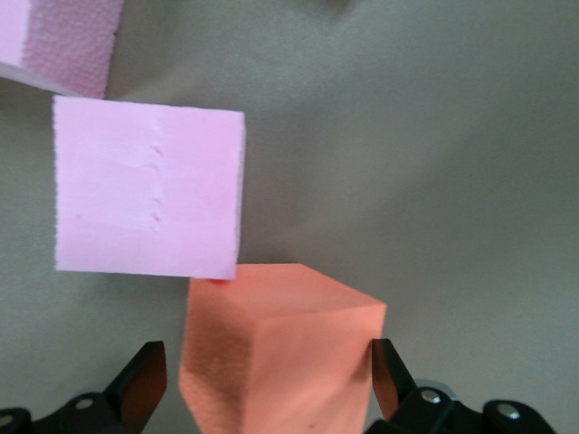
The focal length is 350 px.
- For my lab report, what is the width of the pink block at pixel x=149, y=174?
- Around 0.061 m
